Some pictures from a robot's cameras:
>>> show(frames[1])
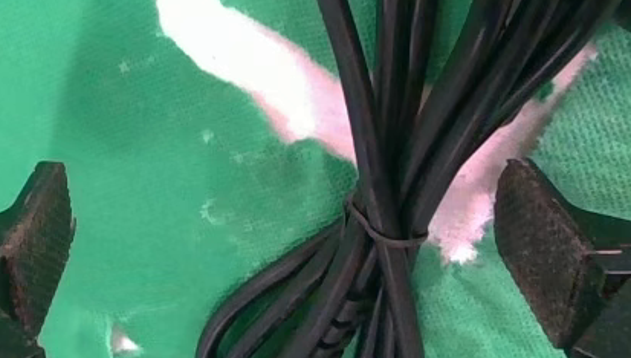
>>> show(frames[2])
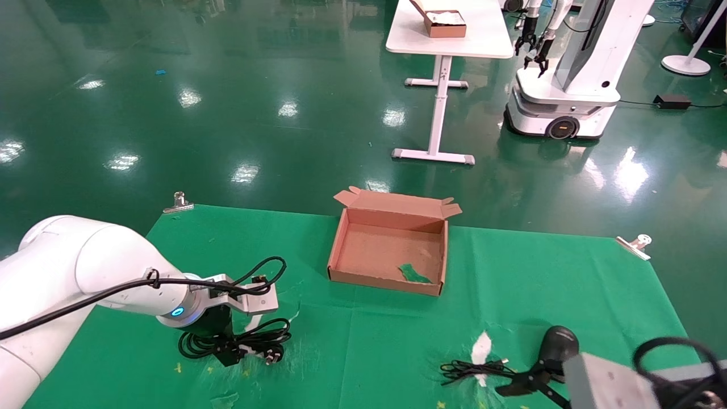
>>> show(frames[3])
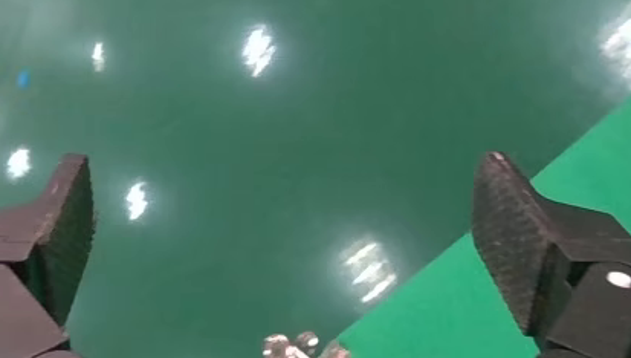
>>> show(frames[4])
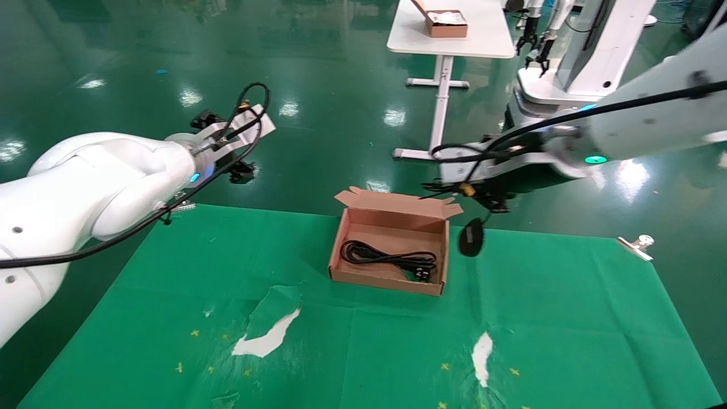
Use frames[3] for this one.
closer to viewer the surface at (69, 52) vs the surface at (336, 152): The surface at (336, 152)
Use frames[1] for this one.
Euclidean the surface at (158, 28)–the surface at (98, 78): 0.023m
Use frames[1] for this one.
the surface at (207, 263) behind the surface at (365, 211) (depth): 0.038m
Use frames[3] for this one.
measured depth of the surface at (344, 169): 0.629m
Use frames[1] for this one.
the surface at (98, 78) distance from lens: 0.173m
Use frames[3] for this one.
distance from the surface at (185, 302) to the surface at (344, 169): 0.284m
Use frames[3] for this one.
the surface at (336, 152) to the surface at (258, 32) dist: 0.185m
